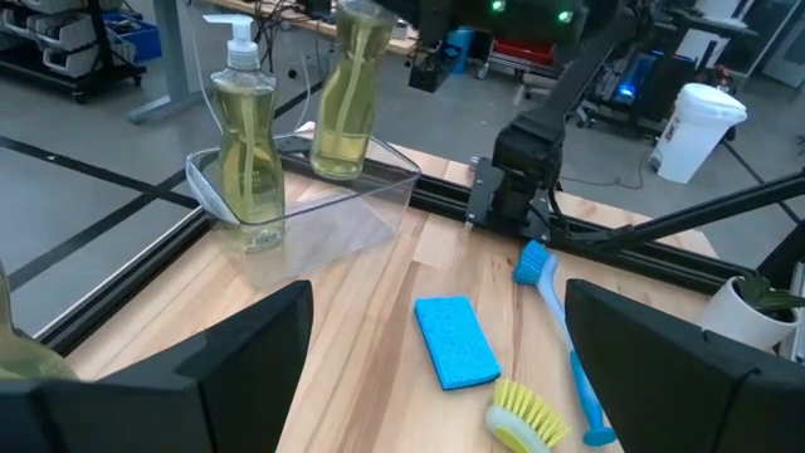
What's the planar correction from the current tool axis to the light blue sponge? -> 1.8 in to the right; 7.9 in down
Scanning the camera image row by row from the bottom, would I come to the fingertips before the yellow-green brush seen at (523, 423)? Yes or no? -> No
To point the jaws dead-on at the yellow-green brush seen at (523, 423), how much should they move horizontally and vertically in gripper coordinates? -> 3.5 in to the right; 8.4 in down
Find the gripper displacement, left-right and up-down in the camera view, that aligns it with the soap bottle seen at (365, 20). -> 2.0 in to the left; 4.4 in up
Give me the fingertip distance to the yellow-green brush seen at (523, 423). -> Approx. 11.3 in
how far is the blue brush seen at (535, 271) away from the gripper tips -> Approx. 17.2 in
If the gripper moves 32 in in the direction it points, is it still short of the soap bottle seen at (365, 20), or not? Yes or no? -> No
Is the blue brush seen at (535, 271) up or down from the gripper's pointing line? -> Down
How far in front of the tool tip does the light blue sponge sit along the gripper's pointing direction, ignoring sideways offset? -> Approx. 9.4 in
